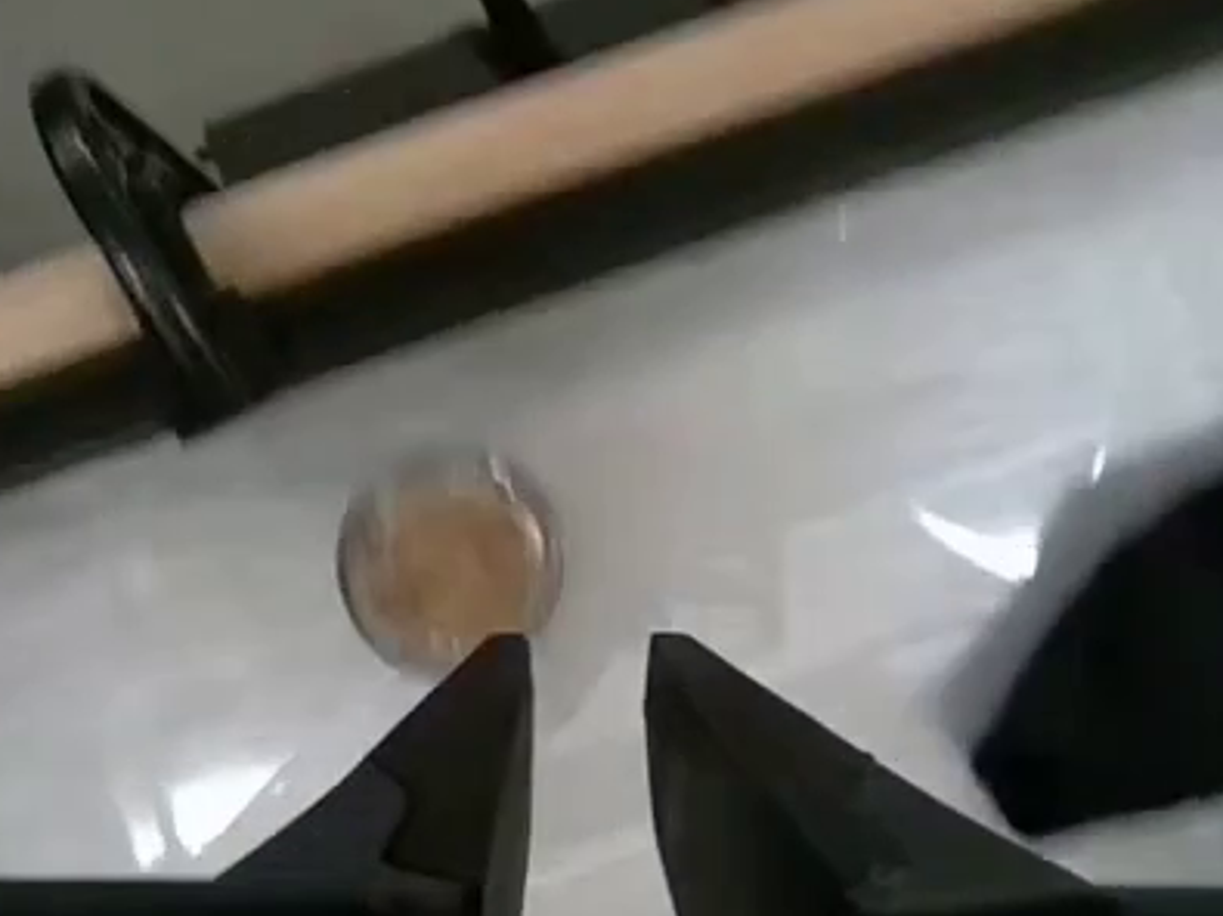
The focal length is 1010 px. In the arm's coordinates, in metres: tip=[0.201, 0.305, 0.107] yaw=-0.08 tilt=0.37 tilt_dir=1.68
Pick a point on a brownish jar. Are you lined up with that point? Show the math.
Brownish jar: at (447, 558)
Spot straight below the gripper: (591, 601)
Error right in the image ≈ -0.026 m
Error up in the image ≈ 0.012 m
Image right, in the arm's axes = (cos(yaw), sin(yaw)) = (cos(-0.08), sin(-0.08)) = (0.997, -0.080)
Image up, in the arm's axes = (-sin(yaw), cos(yaw)) = (0.080, 0.997)
Move = error right × image right + error up × image up = -0.026 × (0.997, -0.080) + 0.012 × (0.080, 0.997) = (-0.025, 0.014) m
Goal = tip + move = (0.201, 0.305) + (-0.025, 0.014) = (0.176, 0.319) m
Distance to move = √((-0.025)² + 0.014²) = 0.029 m
Lined up (within 0.02 m)? 0.029 ≥ 0.02, so no
